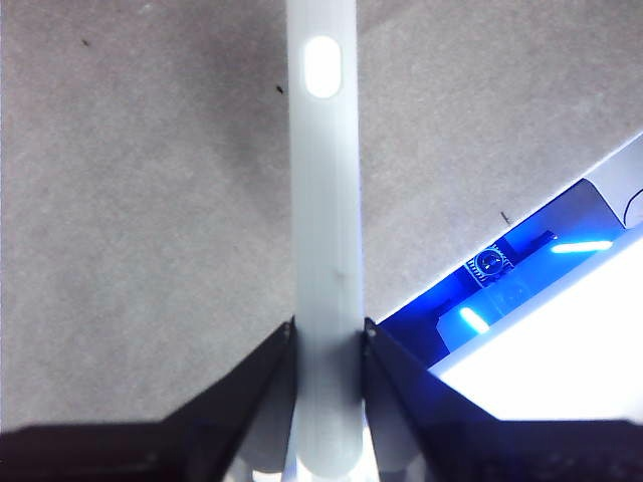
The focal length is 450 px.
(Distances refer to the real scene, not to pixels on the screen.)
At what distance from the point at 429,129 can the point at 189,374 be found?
0.212 meters

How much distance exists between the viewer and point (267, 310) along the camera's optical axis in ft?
0.930

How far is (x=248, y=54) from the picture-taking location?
277 millimetres

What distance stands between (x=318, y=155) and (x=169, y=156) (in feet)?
0.643

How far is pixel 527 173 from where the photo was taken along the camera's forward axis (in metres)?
0.277

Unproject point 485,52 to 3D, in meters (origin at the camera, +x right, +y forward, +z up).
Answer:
(0.093, 0.273, 0.113)

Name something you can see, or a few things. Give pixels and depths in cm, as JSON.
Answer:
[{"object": "brush handle", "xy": [324, 231], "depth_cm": 11.3}]

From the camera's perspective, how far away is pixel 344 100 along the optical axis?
0.369ft

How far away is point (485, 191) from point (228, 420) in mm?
237

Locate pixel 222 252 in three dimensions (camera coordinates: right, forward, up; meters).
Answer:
(-0.066, 0.283, -0.007)

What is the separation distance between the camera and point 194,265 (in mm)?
283

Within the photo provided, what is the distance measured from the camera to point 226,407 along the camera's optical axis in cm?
8.3

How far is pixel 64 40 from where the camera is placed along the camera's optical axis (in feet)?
0.919

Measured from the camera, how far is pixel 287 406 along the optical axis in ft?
0.371

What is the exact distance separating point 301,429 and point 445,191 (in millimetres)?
197
